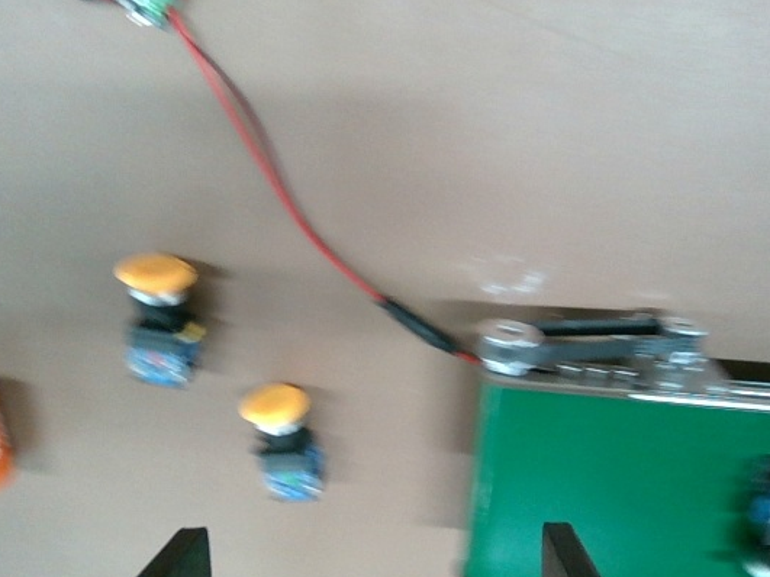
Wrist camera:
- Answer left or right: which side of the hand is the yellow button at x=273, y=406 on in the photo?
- left
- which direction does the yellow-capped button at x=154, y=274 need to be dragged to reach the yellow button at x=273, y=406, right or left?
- right
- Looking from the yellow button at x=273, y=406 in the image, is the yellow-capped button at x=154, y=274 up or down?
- up
